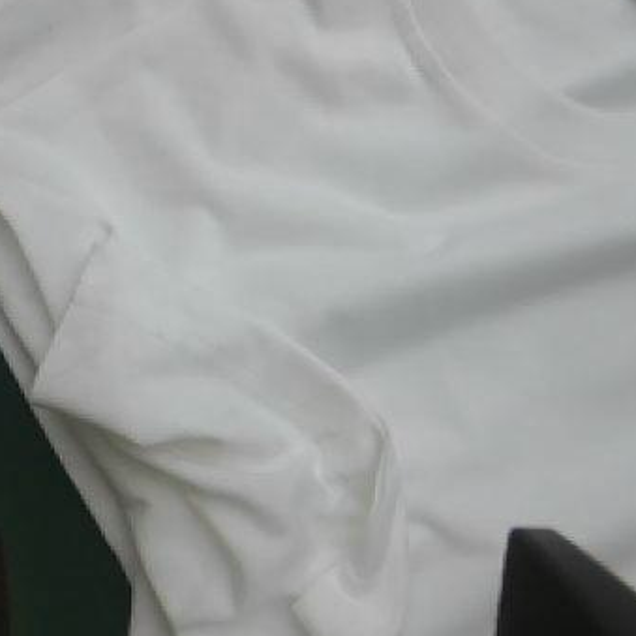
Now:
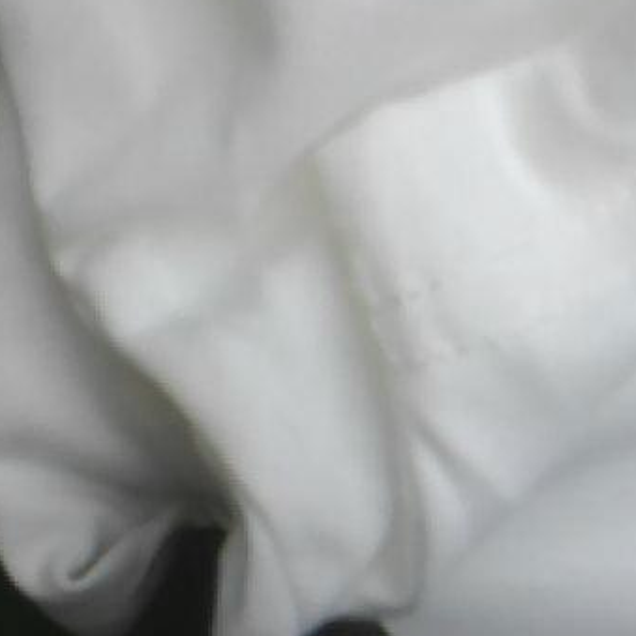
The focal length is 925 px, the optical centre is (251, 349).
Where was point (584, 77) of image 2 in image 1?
[336, 557]
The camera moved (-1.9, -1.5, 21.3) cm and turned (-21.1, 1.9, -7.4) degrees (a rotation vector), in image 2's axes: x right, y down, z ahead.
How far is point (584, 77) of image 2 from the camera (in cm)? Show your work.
In image 1: (336, 557)
Lens distortion: small
With the camera's turn undone = (336, 557) rotated by (21.1, -1.9, 7.4) degrees = (299, 220)
Shift in x = 299 - 584 = -285 px
Pixels from centre = 299 - 251 = 48 px
Depth = (focal length · move right - pixels from centre · move ahead) / shift = (925 · (-1.9) - 48 · 21.3) / (-285) = (-1757.5 - 1022.4) / (-285) = -2779.9 / (-285) = 9.8 cm
